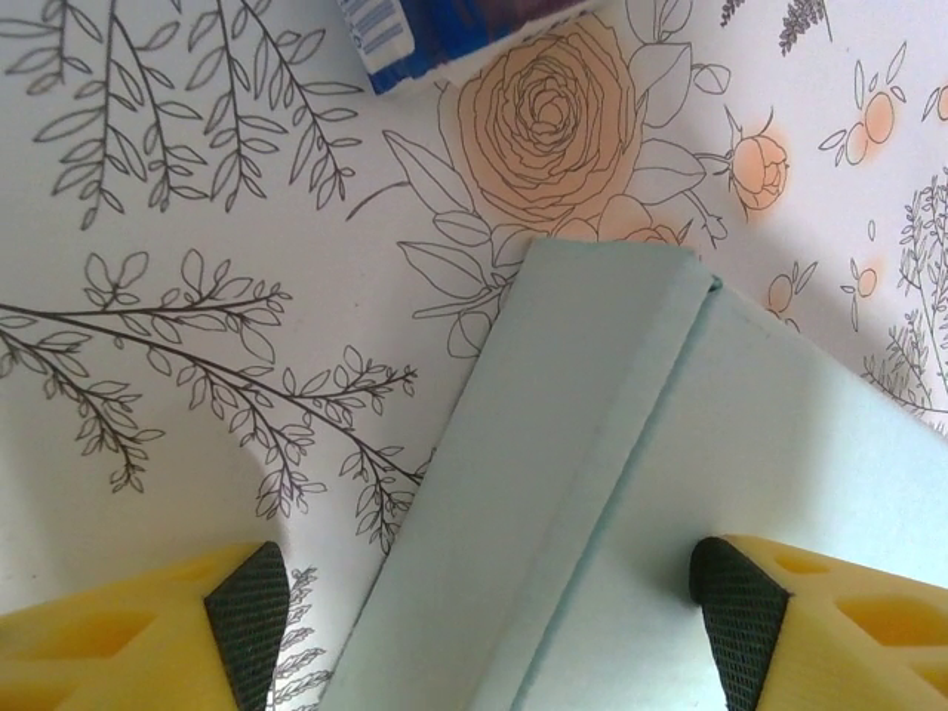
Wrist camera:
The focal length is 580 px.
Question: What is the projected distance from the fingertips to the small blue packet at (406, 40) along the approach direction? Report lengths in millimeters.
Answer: 8 mm

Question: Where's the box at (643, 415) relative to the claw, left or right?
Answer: right

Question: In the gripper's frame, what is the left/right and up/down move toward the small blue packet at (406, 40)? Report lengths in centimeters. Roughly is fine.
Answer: left 1 cm, up 8 cm

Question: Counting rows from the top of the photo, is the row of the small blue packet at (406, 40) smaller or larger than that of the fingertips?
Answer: smaller

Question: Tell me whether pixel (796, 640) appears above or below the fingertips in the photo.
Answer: below

